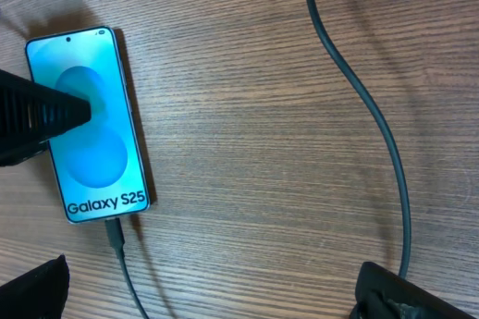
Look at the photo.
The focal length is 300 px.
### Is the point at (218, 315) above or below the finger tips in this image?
Below

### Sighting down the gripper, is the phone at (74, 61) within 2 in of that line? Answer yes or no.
No

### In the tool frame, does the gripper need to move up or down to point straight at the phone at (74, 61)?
Up

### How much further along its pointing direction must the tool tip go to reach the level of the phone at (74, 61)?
~169 mm

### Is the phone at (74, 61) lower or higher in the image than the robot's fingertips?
Higher

